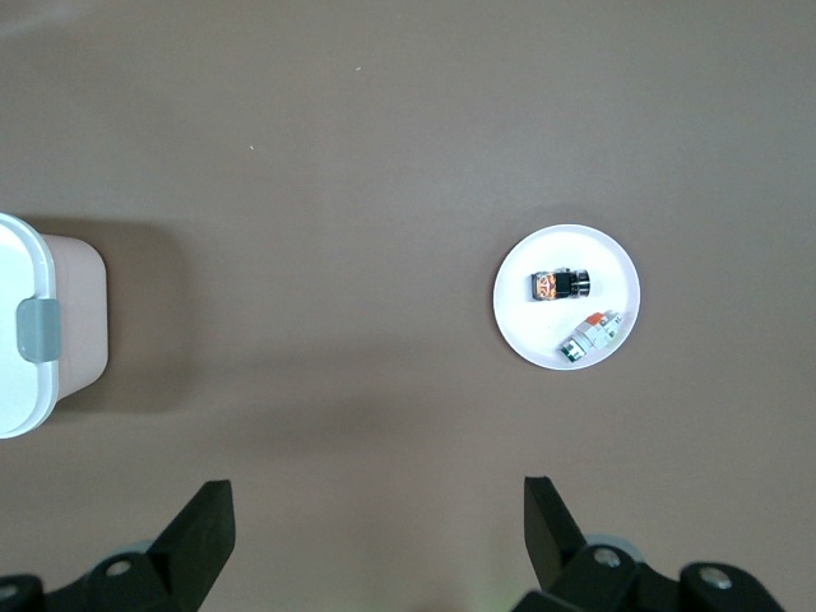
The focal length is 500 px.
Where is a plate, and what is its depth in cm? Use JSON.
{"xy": [533, 328], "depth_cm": 63.7}
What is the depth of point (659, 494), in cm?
66.0
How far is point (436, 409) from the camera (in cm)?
65.3
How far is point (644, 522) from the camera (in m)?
0.664
